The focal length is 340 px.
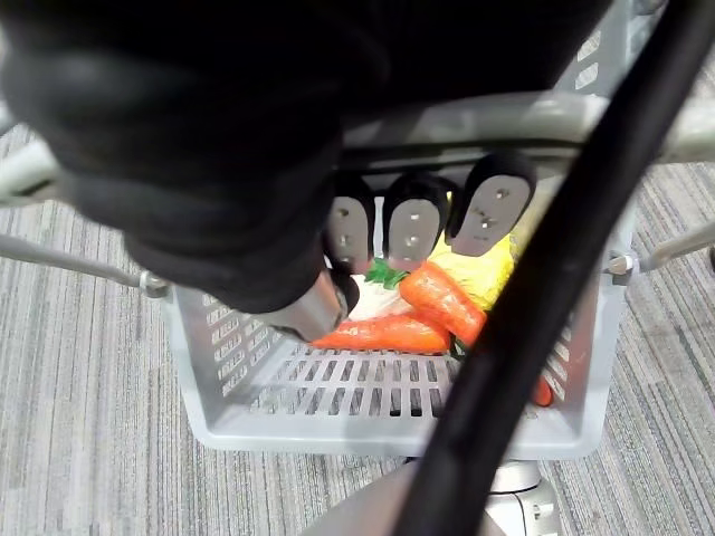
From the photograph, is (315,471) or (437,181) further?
(315,471)

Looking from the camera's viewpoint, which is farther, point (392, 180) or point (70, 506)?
point (70, 506)

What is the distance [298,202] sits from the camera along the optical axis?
0.069 metres

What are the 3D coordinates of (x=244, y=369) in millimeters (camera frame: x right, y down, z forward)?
(-89, 75, 287)

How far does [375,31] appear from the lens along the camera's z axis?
0.055m

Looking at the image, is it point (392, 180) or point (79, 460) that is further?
point (79, 460)

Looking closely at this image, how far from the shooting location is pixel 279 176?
0.205ft

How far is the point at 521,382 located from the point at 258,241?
0.057 meters

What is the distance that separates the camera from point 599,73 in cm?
21.8

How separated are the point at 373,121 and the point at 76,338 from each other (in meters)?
0.765

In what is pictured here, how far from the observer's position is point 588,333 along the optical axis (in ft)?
0.663

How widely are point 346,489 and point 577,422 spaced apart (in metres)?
0.408

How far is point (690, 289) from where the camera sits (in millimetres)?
588

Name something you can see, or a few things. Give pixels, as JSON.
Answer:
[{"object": "yellow vegetable", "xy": [492, 274]}, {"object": "grey basket", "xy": [391, 414]}]

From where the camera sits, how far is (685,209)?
0.648 m

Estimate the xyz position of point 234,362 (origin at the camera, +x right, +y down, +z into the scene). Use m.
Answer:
(-0.094, 0.067, 0.277)

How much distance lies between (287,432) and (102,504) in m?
0.490

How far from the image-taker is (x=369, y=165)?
3.57 inches
